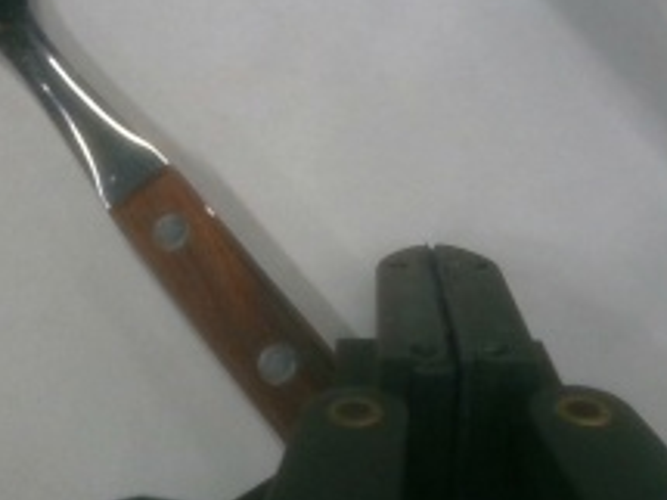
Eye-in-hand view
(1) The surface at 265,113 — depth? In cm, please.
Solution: 12.1 cm
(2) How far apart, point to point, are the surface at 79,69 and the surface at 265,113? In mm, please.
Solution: 36 mm
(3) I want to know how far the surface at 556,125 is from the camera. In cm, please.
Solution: 11.6 cm
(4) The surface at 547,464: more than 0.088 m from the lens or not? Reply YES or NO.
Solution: NO
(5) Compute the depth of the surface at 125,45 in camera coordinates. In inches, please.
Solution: 4.9 in
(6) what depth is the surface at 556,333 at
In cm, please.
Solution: 11.0 cm
